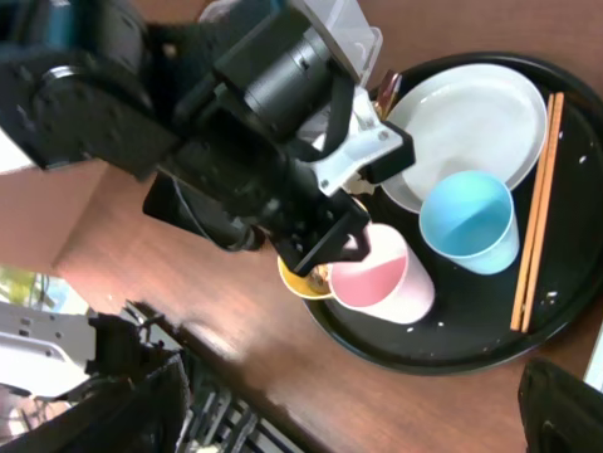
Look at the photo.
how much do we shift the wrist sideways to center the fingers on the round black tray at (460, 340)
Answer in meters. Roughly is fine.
right: 0.10 m
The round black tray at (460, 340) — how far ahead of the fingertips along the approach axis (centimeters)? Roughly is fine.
23 cm
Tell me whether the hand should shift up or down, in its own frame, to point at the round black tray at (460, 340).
down
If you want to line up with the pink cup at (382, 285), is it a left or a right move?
right
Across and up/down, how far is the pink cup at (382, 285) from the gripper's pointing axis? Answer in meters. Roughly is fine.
right: 0.03 m, then down: 0.13 m
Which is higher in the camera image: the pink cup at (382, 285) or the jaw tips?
the pink cup at (382, 285)
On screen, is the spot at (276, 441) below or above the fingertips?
below
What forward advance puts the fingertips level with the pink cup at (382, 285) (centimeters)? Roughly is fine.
24 cm
